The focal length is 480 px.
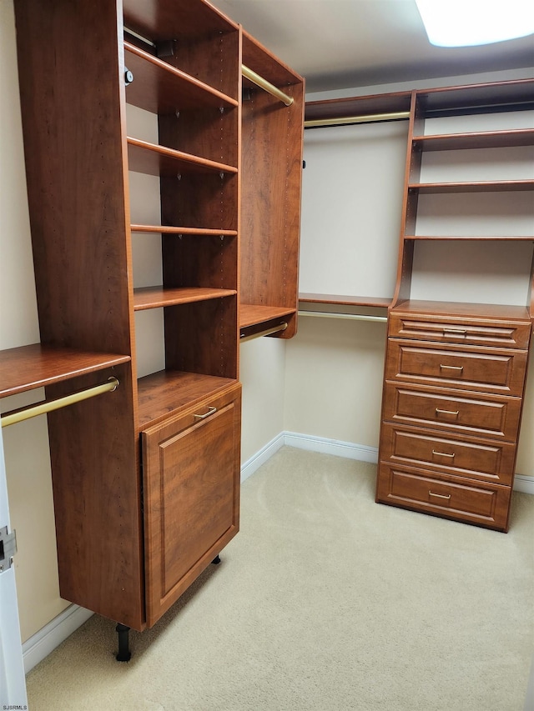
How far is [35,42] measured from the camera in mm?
1320

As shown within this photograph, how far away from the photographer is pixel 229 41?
66.3 inches

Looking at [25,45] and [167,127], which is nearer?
[25,45]

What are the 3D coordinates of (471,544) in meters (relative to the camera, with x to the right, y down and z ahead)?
(1.01, 0.93, 2.34)

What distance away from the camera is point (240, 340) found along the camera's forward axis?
2.05m

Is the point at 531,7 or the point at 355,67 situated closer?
the point at 531,7

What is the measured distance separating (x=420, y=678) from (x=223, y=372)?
1.28m

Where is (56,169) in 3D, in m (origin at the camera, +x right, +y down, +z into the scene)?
(-0.60, -0.53, 1.36)

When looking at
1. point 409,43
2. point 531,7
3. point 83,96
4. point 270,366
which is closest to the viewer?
point 83,96

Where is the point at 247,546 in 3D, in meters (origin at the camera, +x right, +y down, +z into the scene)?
(-0.09, 0.92, 2.30)

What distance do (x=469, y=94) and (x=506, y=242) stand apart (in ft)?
2.59

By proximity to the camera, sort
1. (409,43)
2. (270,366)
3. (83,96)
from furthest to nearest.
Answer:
(270,366) → (409,43) → (83,96)

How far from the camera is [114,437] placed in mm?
1456

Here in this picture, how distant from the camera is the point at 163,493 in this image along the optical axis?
154cm

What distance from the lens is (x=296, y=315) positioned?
2.50m

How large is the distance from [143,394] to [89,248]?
586mm

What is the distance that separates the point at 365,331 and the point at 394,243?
1.88 ft

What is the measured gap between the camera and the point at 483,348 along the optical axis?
232 cm

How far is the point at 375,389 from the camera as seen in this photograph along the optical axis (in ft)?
10.3

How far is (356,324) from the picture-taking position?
3.11 metres

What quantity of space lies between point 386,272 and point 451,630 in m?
1.94

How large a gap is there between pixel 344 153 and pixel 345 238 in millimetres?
511

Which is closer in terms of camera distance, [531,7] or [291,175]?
[531,7]
